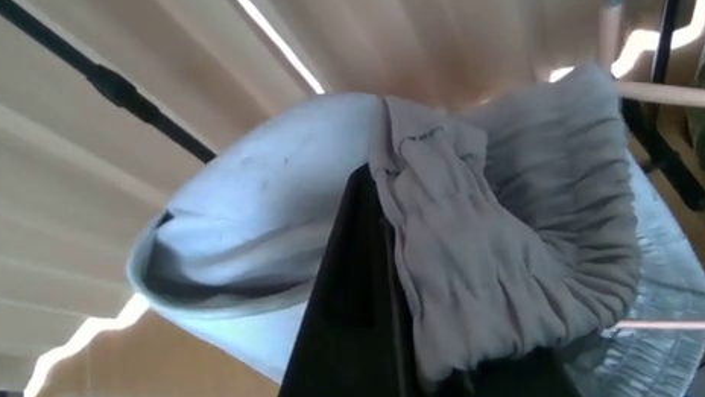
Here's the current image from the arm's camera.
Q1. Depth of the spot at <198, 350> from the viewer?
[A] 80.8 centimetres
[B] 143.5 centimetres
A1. B

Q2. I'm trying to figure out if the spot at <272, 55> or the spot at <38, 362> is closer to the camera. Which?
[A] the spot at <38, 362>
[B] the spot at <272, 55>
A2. B

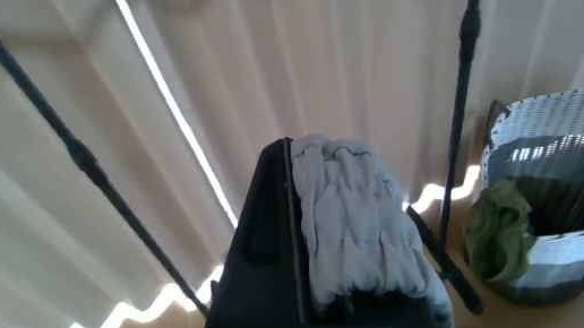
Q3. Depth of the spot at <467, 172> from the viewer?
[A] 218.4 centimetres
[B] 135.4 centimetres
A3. B

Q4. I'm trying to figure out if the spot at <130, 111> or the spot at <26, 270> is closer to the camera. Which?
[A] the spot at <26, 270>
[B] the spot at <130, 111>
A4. B

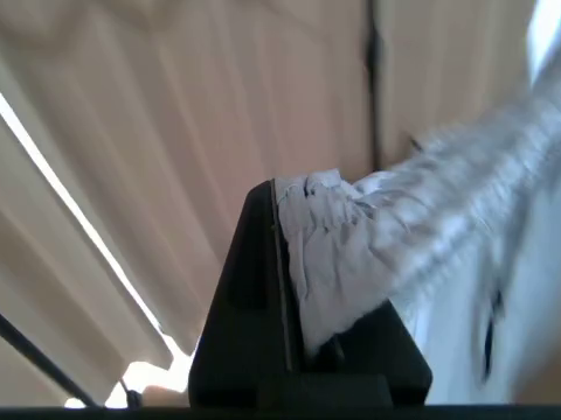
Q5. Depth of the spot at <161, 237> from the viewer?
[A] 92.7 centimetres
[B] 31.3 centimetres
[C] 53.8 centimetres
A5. A

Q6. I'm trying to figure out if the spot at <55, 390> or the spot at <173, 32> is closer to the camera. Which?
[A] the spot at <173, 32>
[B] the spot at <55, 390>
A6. A

